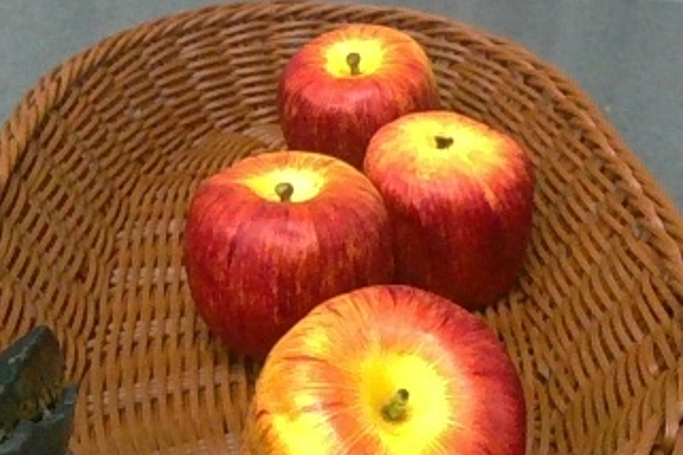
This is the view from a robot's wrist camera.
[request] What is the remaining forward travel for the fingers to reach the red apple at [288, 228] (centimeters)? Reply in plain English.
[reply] Looking down the gripper's axis, the fingertips are behind the red apple at [288, 228] by 13.7 cm.
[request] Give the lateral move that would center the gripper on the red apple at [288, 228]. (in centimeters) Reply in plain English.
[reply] Measured sideways from the fingers, the position of the red apple at [288, 228] is 2.0 cm to the left.
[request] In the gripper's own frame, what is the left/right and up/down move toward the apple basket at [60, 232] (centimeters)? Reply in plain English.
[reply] Aligning the claw with the apple basket at [60, 232] in the end effector's frame takes 11.0 cm to the left and 11.5 cm down.
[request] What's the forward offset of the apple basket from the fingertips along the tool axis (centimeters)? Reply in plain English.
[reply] Counting only the direction the gripper points, the apple basket is ahead of the jaw tips by 18.9 cm.
